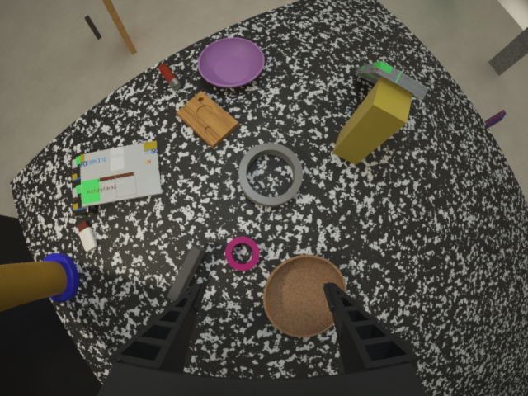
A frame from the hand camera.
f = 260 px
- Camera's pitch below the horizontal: 79 degrees
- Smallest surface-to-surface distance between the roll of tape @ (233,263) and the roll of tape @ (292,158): 0.054 meters
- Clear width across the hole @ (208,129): 0.012 meters
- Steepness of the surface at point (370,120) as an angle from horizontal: 90 degrees
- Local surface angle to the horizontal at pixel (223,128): 1 degree
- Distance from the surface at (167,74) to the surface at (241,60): 0.142 meters
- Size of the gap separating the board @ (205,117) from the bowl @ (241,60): 0.021 meters
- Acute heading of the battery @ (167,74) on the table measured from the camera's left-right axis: 54 degrees
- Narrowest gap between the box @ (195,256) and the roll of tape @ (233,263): 0.031 meters
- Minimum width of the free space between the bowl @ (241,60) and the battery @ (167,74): 0.043 meters
